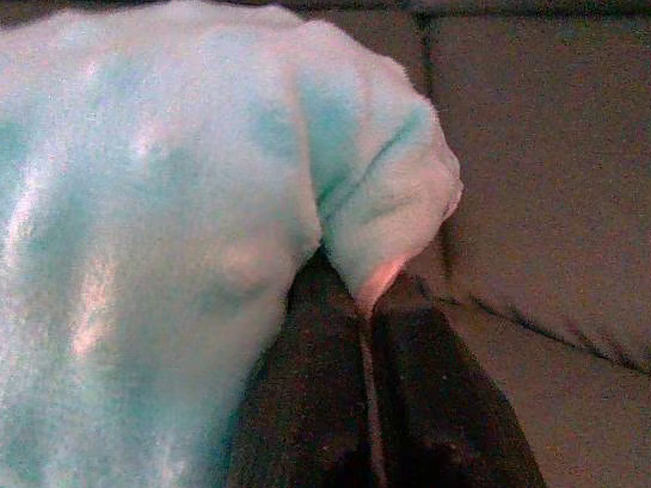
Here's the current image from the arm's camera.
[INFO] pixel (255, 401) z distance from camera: 62 millimeters
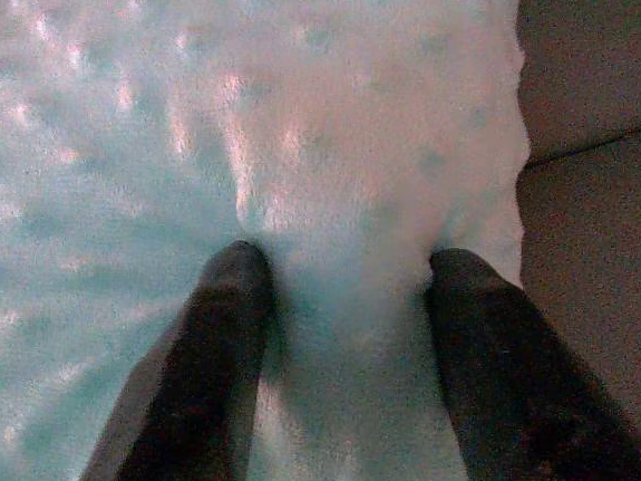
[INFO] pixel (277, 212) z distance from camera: 88 millimeters
